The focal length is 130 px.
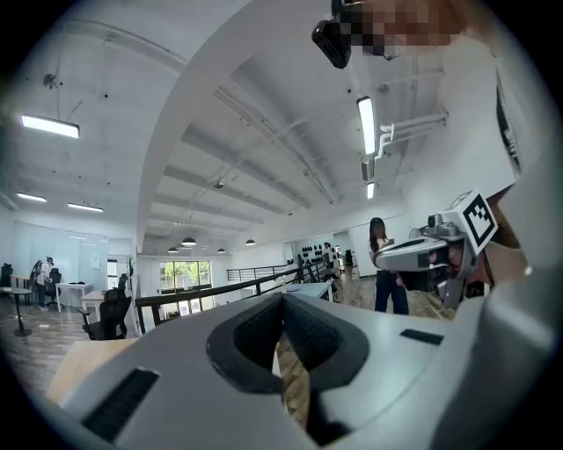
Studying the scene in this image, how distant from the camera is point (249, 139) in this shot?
7.233 feet

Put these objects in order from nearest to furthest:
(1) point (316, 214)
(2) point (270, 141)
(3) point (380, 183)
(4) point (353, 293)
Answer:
(2) point (270, 141) < (4) point (353, 293) < (3) point (380, 183) < (1) point (316, 214)

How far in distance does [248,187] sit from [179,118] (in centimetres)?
343.2

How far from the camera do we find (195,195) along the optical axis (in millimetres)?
3829

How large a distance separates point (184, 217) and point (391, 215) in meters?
7.994

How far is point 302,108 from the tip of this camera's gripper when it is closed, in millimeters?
2388

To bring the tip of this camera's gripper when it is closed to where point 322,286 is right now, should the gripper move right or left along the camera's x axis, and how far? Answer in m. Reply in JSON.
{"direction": "right", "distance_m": 0.639}

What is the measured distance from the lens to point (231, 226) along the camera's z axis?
644.1 cm

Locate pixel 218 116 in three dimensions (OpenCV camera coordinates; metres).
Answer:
(-0.953, -1.740, 1.628)

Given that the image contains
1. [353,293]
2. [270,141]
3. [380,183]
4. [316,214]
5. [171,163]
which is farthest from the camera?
[316,214]

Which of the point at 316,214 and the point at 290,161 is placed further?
the point at 316,214

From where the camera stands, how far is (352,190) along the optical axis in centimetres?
444.5

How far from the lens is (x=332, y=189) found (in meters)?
4.157

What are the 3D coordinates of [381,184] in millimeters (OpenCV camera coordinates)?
(3271, -1365, 3536)

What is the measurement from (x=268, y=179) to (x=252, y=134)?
1.463 m

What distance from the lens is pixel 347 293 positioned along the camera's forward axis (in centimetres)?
309.2

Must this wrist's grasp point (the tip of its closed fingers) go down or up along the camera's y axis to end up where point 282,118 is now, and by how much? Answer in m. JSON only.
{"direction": "up", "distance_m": 1.764}

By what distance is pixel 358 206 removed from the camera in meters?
4.627

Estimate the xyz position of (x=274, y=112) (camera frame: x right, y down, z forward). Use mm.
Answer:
(-76, -1682, 1606)

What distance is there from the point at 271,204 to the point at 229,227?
98.61 inches

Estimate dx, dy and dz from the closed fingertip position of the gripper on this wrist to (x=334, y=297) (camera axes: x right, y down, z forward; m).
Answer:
(1.384, 1.730, 2.850)

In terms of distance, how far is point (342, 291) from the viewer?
10.858 feet

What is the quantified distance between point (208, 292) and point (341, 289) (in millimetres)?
3600

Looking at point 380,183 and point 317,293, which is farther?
point 380,183

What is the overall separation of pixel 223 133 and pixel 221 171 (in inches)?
43.40

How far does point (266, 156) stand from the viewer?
2704 mm

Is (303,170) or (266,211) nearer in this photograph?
(303,170)
